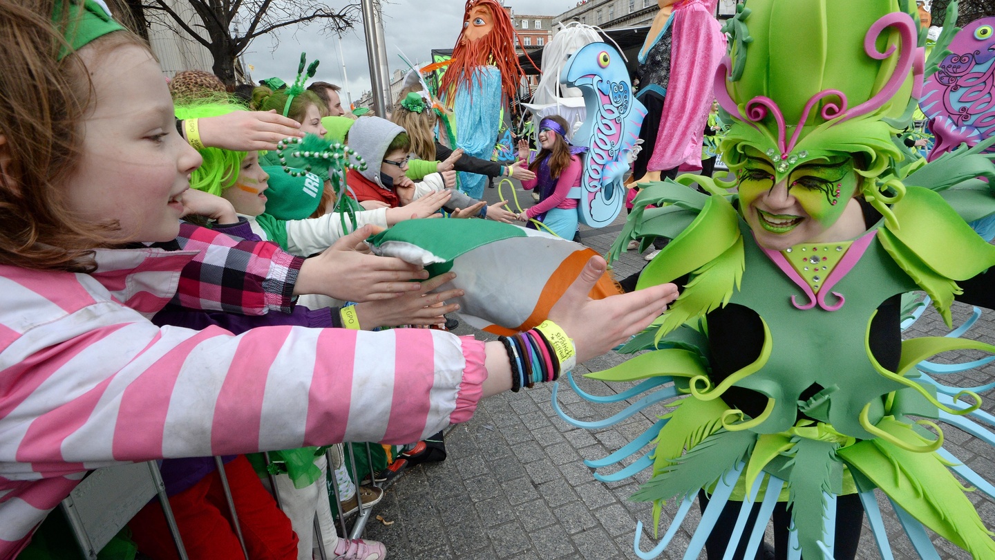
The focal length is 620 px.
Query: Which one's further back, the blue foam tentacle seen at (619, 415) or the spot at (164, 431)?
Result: the blue foam tentacle seen at (619, 415)
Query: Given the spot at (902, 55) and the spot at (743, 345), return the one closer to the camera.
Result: the spot at (902, 55)
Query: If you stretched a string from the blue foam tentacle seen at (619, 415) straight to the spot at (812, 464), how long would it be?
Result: 32.7 centimetres
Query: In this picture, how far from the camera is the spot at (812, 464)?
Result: 93.1 centimetres
